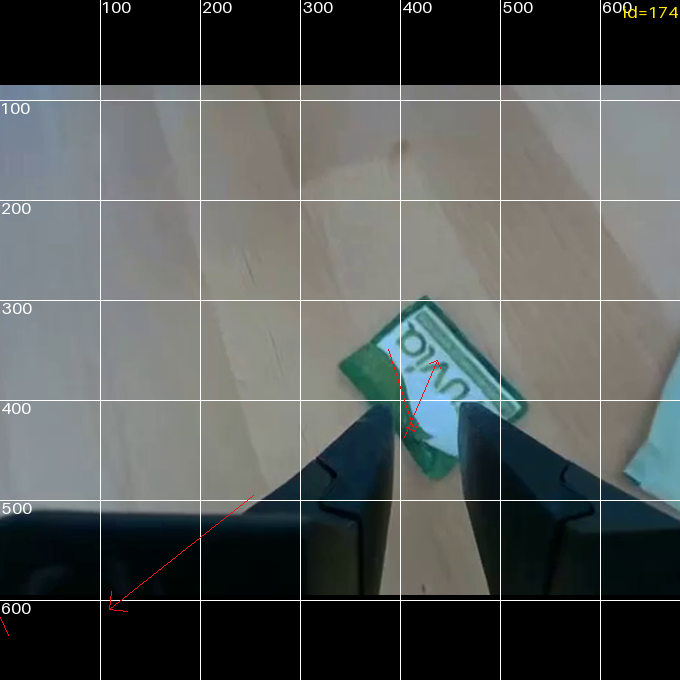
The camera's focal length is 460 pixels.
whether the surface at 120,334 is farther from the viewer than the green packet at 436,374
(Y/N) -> Y
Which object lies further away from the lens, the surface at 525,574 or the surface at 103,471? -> surface at 103,471
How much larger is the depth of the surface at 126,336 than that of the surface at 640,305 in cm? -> 4.2
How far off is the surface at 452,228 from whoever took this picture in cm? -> 16.5
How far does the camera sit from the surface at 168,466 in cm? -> 16.3
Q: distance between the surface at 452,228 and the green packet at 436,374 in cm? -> 5.5
